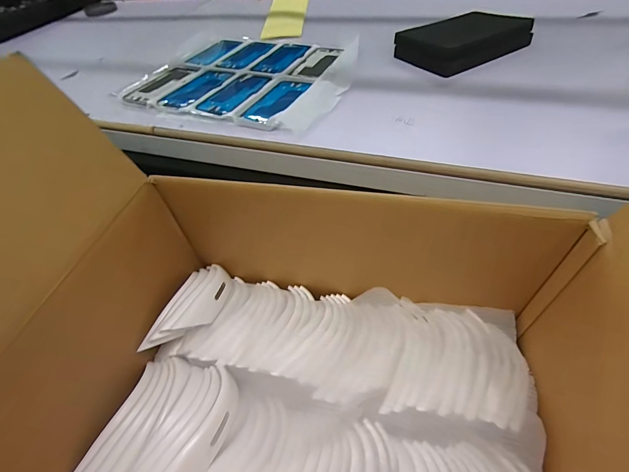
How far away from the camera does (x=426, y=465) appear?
41.4cm

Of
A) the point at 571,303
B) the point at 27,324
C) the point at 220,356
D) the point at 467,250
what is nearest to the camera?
the point at 27,324

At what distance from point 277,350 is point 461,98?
59.8cm

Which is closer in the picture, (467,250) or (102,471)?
(102,471)

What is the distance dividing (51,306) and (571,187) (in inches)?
25.47

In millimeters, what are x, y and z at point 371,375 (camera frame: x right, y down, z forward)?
(86, 210, 483)

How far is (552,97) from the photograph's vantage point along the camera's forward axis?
0.588 meters

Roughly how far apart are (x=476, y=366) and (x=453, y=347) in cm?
3.9

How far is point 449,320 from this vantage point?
54.8 centimetres

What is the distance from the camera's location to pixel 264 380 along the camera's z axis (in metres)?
0.511

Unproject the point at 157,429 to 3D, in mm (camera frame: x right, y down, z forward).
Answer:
(-208, 257, 427)

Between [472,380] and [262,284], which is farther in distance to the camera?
[262,284]

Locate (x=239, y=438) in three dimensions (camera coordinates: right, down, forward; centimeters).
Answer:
(-10.6, 28.3, 45.0)

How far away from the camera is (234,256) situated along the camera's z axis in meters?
0.647

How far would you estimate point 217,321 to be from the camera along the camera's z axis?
0.562 m

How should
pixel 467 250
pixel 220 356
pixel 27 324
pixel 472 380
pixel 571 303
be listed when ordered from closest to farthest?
pixel 27 324 < pixel 571 303 < pixel 472 380 < pixel 220 356 < pixel 467 250

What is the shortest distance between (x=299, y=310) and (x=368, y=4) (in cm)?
96.6

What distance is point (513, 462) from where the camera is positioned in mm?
430

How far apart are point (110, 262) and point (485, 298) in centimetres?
64.6

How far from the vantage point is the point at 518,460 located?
1.417ft

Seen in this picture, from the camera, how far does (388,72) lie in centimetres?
65.0

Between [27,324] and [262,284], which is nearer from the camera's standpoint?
[27,324]

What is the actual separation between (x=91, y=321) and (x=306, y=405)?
12.85 inches
